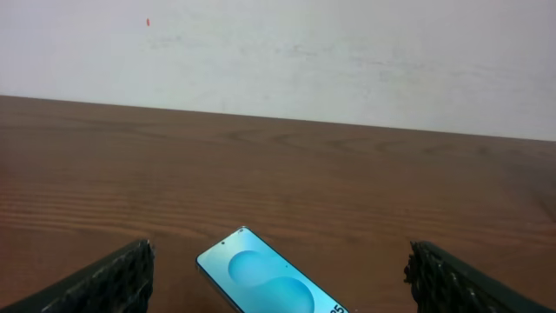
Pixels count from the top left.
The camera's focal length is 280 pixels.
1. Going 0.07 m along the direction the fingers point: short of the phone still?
Yes
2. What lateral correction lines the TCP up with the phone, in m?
left by 0.015
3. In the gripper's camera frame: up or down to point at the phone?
down
